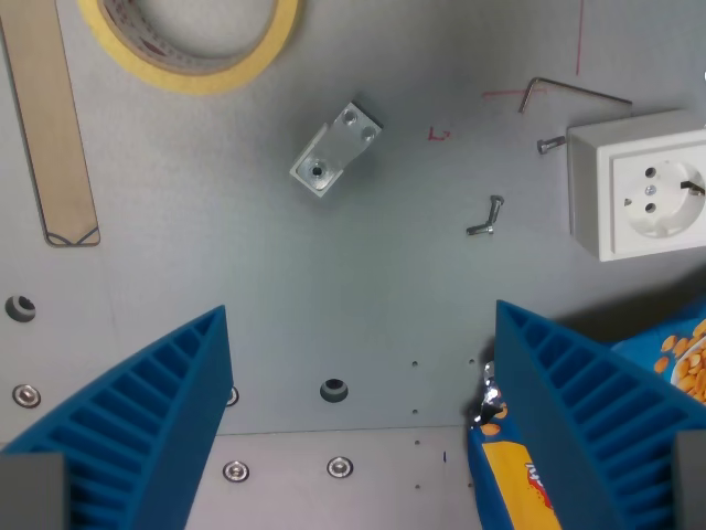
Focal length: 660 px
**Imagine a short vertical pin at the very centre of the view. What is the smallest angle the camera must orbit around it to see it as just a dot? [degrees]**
Approx. 22°.

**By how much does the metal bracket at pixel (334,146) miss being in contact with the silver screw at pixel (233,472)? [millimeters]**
Approx. 200 mm.

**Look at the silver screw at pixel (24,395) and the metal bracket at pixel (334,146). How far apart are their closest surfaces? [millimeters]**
Approx. 226 mm.

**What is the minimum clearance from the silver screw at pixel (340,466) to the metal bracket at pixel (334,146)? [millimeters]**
Approx. 187 mm.

